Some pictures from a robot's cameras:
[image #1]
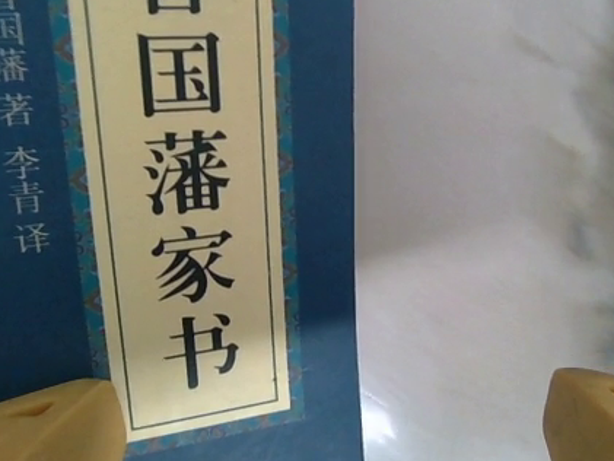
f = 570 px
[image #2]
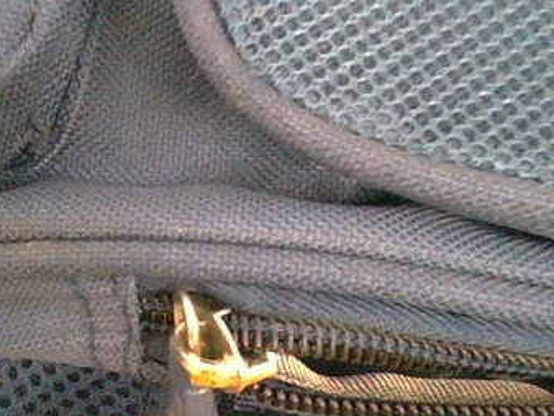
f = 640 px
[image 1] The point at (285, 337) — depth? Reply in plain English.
I'd estimate 100 mm.
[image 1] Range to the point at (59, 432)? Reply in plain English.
78 mm or so.
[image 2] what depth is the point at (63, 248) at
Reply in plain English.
I'd estimate 85 mm.
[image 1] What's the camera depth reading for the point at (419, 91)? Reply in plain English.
Depth: 110 mm.
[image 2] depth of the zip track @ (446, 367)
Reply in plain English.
Roughly 89 mm from the viewpoint.
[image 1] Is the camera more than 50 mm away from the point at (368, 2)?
Yes
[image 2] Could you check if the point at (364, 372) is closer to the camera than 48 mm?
No
